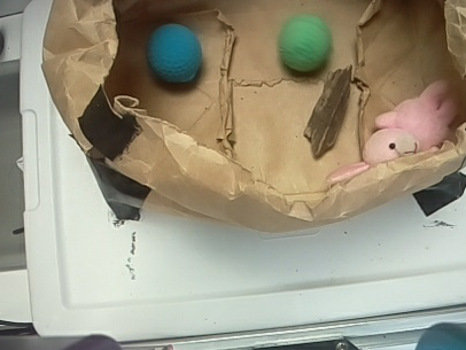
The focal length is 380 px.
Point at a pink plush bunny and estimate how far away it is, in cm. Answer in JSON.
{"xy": [416, 127], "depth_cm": 26.4}
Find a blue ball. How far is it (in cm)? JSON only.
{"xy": [173, 48], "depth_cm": 27.4}
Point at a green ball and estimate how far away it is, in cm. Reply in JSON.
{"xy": [305, 39], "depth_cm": 27.4}
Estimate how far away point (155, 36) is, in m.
0.277
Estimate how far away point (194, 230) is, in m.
0.296
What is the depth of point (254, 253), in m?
0.293
